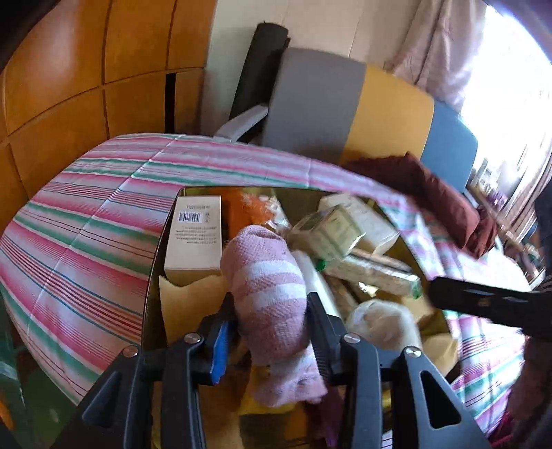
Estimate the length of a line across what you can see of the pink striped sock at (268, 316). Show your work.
Actual size ≈ 3.4 cm
Endpoints: (239, 324), (306, 308)
Size in the image = √((306 − 239)² + (324 − 308)²) = 69 px
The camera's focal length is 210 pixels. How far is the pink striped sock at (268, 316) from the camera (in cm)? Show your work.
Depth = focal length × actual size ÷ size in the image = 210 × 3.4 ÷ 69 = 10.3 cm
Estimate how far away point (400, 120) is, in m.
0.698
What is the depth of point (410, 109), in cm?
66.0
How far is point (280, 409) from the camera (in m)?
0.109
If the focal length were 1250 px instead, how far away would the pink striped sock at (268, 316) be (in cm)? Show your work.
Depth = focal length × actual size ÷ size in the image = 1250 × 3.4 ÷ 69 = 61.6 cm
